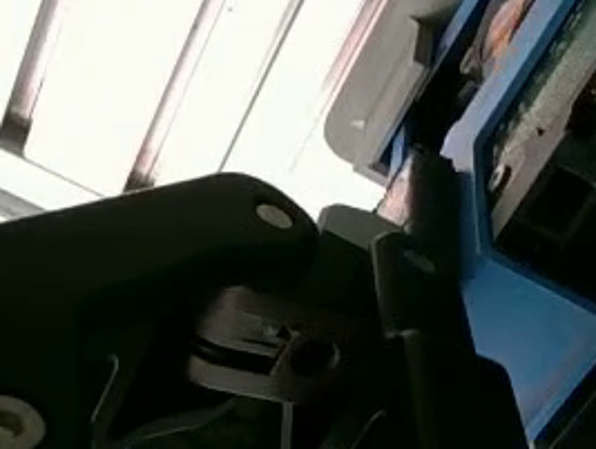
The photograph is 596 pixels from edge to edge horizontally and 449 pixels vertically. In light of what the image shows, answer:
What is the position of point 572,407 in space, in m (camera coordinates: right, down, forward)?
(0.042, 0.028, 0.129)

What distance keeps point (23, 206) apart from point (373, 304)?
216 mm

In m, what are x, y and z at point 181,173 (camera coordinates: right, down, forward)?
(-0.035, -0.015, 0.289)

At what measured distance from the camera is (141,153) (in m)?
0.288

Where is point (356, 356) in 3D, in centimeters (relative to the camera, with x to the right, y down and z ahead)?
(0.7, 1.7, 11.2)

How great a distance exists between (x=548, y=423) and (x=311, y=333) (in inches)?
1.70

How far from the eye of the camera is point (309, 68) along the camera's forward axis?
266 millimetres

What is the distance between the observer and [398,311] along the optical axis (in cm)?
10.4

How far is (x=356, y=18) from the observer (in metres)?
0.257

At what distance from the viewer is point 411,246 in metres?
0.120

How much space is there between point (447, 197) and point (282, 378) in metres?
0.046

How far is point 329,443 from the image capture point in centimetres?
10.2

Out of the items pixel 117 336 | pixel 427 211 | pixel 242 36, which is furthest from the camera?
pixel 242 36

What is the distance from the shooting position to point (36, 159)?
11.55 inches

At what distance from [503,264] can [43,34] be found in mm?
196

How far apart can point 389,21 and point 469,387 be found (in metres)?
0.178

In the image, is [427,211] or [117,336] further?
[427,211]

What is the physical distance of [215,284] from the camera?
0.341ft

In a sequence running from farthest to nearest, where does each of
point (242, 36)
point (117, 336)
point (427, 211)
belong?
point (242, 36) → point (427, 211) → point (117, 336)

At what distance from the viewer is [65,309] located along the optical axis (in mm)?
88

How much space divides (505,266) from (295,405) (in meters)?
0.033

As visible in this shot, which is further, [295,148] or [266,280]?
[295,148]
